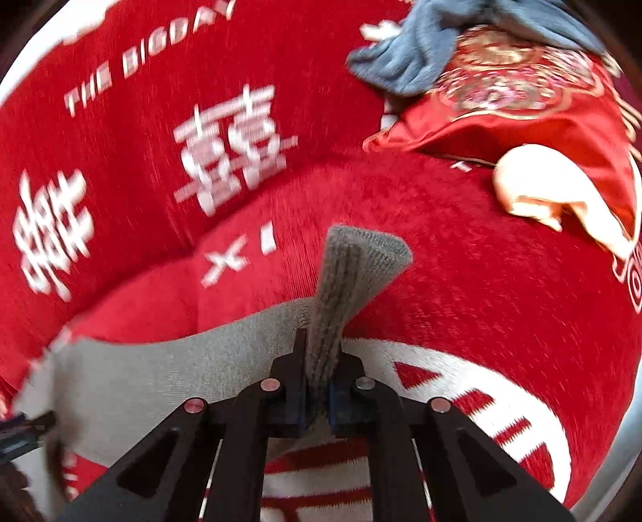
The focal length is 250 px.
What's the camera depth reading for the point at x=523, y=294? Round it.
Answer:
12 centimetres
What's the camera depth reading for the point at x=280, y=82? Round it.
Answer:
26 centimetres
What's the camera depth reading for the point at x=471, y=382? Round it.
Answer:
10 centimetres
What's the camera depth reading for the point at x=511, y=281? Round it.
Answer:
12 centimetres
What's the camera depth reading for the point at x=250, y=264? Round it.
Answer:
24 centimetres
